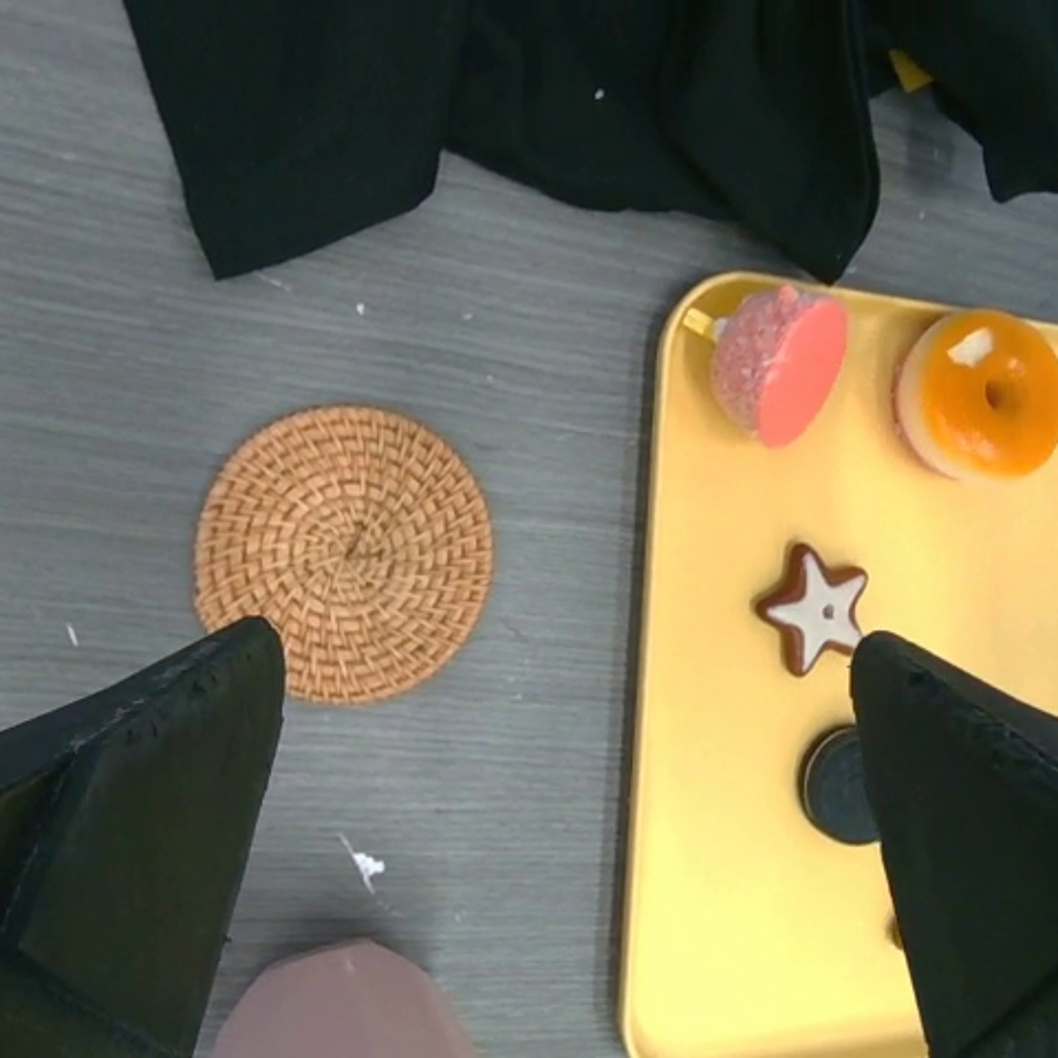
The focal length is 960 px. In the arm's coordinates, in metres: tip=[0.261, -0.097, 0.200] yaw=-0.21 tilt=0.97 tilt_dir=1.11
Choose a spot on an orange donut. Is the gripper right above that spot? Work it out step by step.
Orange donut: at (984, 397)
Spot straight below the gripper: (385, 613)
Offset right in the image ≈ 0.217 m
Offset up in the image ≈ 0.080 m
Image right, in the arm's axes = (cos(yaw), sin(yaw)) = (cos(-0.21), sin(-0.21)) = (0.978, -0.208)
Image up, in the arm's axes = (-sin(yaw), cos(yaw)) = (0.208, 0.978)
Move = offset right · image right + offset up · image up = 0.217 · (0.978, -0.208) + 0.080 · (0.208, 0.978) = (0.229, 0.033) m
Goal = tip + move = (0.261, -0.097) + (0.229, 0.033) = (0.490, -0.064) m
Length of the move = √(0.229² + 0.033²) = 0.231 m
Lined up (within 0.02 m)? 0.231 ≥ 0.02, so no
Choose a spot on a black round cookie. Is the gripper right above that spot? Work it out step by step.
Black round cookie: at (834, 803)
Spot straight below the gripper: (385, 613)
Offset right in the image ≈ 0.171 m
Offset up in the image ≈ -0.075 m
Image right, in the arm's axes = (cos(yaw), sin(yaw)) = (cos(-0.21), sin(-0.21)) = (0.978, -0.208)
Image up, in the arm's axes = (-sin(yaw), cos(yaw)) = (0.208, 0.978)
Move = offset right · image right + offset up · image up = 0.171 · (0.978, -0.208) + (-0.075) · (0.208, 0.978) = (0.152, -0.109) m
Goal = tip + move = (0.261, -0.097) + (0.152, -0.109) = (0.413, -0.206) m
Length of the move = √(0.152² + (-0.109)²) = 0.187 m
Lined up (within 0.02 m)? 0.187 ≥ 0.02, so no
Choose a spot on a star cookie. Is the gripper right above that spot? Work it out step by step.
Star cookie: at (807, 607)
Spot straight below the gripper: (385, 613)
Offset right in the image ≈ 0.157 m
Offset up in the image ≈ 0.001 m
Image right, in the arm's axes = (cos(yaw), sin(yaw)) = (cos(-0.21), sin(-0.21)) = (0.978, -0.208)
Image up, in the arm's axes = (-sin(yaw), cos(yaw)) = (0.208, 0.978)
Move = offset right · image right + offset up · image up = 0.157 · (0.978, -0.208) + 0.001 · (0.208, 0.978) = (0.154, -0.032) m
Goal = tip + move = (0.261, -0.097) + (0.154, -0.032) = (0.415, -0.129) m
Length of the move = √(0.154² + (-0.032)²) = 0.157 m
Lined up (within 0.02 m)? 0.157 ≥ 0.02, so no
